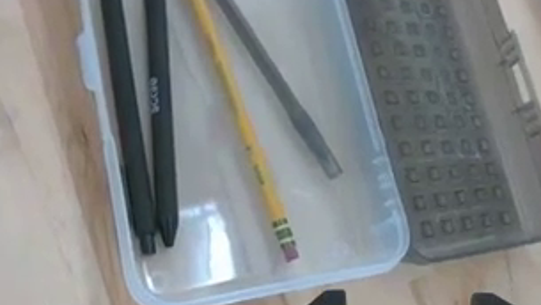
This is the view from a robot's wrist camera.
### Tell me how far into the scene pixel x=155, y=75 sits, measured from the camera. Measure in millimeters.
289 mm

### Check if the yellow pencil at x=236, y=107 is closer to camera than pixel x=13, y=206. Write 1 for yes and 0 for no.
0

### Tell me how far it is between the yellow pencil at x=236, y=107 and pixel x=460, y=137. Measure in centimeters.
15.3 cm

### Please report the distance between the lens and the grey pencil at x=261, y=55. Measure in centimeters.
31.9 cm

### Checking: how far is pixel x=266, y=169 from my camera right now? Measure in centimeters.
29.3 cm

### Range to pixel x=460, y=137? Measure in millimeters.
365 mm

